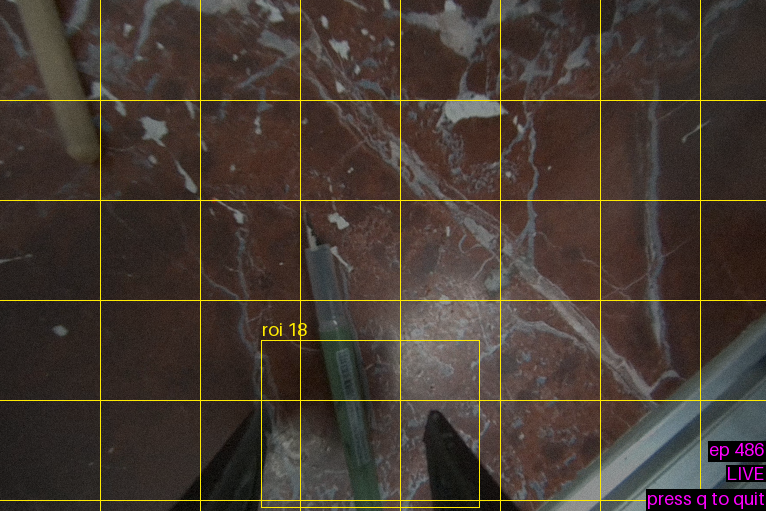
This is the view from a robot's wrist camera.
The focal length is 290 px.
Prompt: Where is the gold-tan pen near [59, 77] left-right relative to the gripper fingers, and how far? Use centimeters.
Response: left 10.3

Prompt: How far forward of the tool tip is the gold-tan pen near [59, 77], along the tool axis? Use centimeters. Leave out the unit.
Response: 6.4

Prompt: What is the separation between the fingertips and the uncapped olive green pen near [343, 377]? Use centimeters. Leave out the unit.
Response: 2.7

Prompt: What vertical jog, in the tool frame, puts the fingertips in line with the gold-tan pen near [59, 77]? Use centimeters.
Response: up 9.6

